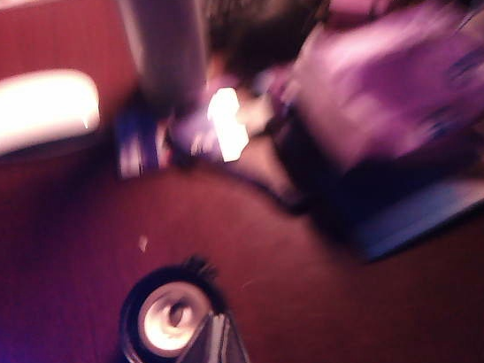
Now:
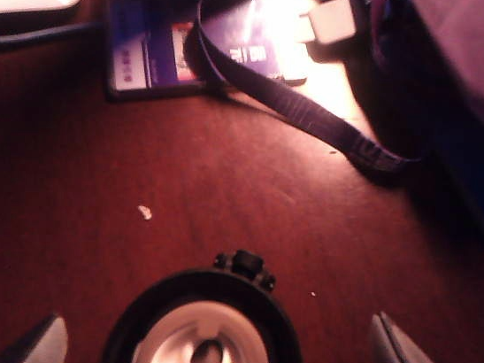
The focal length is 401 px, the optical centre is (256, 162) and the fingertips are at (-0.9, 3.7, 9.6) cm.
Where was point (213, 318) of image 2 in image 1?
[177, 291]
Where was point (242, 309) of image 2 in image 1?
[193, 285]
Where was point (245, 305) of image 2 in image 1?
[194, 283]
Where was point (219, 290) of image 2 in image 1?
[180, 276]
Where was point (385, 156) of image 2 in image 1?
[292, 197]
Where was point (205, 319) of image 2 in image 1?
[173, 292]
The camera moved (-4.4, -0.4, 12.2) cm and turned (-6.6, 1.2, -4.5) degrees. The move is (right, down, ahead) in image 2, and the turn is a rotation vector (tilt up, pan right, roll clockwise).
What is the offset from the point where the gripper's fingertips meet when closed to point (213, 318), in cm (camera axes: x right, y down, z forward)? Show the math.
In image 1: (177, 291)
Lens distortion: small
With the camera's turn undone = (177, 291) rotated by (6.6, -1.2, 4.5) degrees = (163, 235)
Shift in y = 235 - 318 = -83 px
Pixels from centre = 235 - 162 = 73 px
Depth = (focal length * move down - pixels from centre * move ahead) / shift = (401 * (-0.4) - 73 * 12.2) / (-83) = (-160.4 - 890.6) / (-83) = -1051 / (-83) = 12.7 cm
Right of the camera = (x - centre x) * depth / focal length = (213 - 256) * 12.7 / 401 = -1.4 cm
Down from the camera = (y - centre y) * depth / focal length = (318 - 162) * 12.7 / 401 = 4.9 cm
Offset = (right, down, depth) - fingertips = (-1.4, 4.9, 12.7) - (-0.9, 3.7, 9.6) = (-0.5, 1.2, 3.1) cm
Between the fingers? no
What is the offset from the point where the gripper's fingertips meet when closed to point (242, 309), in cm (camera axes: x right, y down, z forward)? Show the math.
In image 1: (193, 285)
Lens distortion: small
With the camera's turn undone = (193, 285) rotated by (6.6, -1.2, 4.5) degrees = (179, 231)
Shift in y = 231 - 309 = -78 px
Pixels from centre = 231 - 162 = 69 px
Depth = (focal length * move down - pixels from centre * move ahead) / shift = (401 * (-0.4) - 69 * 12.2) / (-78) = (-160.4 - 841.8) / (-78) = -1002.2 / (-78) = 12.8 cm
Right of the camera = (x - centre x) * depth / focal length = (242 - 256) * 12.8 / 401 = -0.4 cm
Down from the camera = (y - centre y) * depth / focal length = (309 - 162) * 12.8 / 401 = 4.7 cm
Offset = (right, down, depth) - fingertips = (-0.4, 4.7, 12.8) - (-0.9, 3.7, 9.6) = (0.5, 1.0, 3.2) cm
Between the fingers? no
